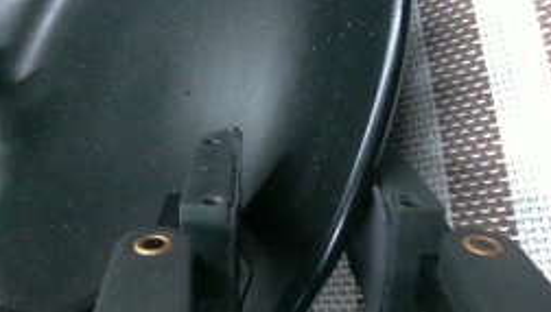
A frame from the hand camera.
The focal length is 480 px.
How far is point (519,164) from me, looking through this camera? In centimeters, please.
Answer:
about 9.8 centimeters
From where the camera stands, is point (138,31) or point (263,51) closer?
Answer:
point (263,51)
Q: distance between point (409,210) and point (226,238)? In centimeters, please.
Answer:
about 2.8 centimeters
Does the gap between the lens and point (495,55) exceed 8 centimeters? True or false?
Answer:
true
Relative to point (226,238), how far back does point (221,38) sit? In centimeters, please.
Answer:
about 6.9 centimeters
